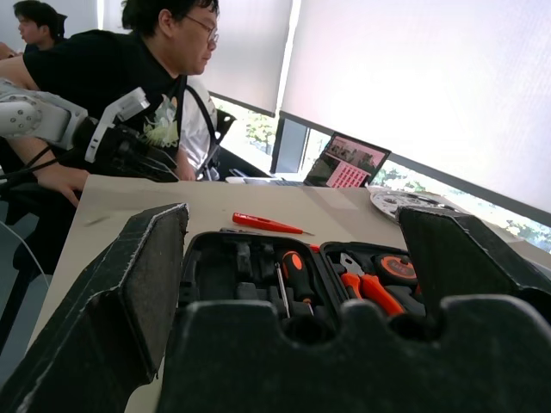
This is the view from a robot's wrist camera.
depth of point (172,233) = 89 mm
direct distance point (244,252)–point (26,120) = 310 mm
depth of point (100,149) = 437 mm
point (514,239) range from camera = 630 mm
